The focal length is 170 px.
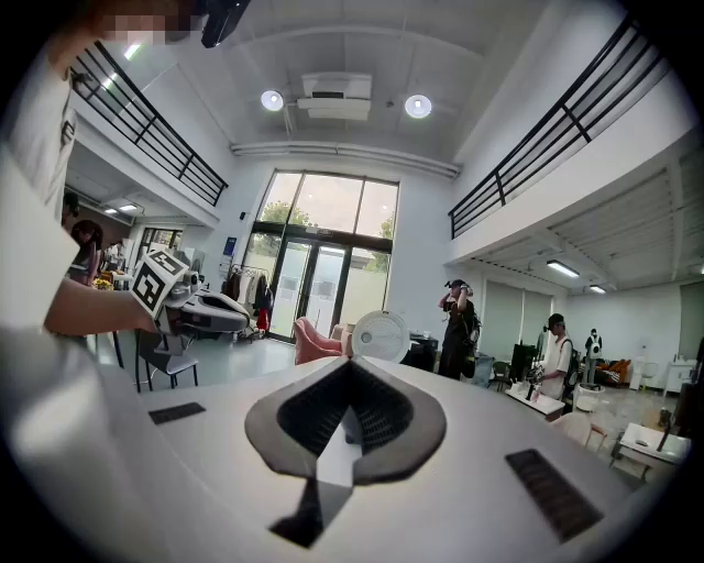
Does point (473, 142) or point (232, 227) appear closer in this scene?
point (473, 142)

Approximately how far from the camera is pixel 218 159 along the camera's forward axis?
324.8cm

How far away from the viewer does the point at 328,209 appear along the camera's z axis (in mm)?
4057

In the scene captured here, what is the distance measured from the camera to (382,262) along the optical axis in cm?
391.1

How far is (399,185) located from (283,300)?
164.19 inches

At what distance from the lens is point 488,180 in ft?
7.525

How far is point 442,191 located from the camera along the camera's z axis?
3817mm

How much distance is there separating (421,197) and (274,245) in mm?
3895

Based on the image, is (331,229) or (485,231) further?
(331,229)

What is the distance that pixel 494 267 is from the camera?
3.359m

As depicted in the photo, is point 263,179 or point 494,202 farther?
point 263,179

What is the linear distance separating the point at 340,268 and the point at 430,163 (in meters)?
3.511

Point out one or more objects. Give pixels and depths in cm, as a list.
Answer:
- lid (380, 337): 72.7 cm

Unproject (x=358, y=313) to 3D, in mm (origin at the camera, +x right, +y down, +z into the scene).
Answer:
(134, 865, 3786)

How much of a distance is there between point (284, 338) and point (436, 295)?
360.4 cm

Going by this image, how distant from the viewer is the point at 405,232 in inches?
144.16

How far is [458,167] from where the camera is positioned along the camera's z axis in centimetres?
335.8

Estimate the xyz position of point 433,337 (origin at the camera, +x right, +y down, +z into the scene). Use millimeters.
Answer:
(1651, 1227, 3075)
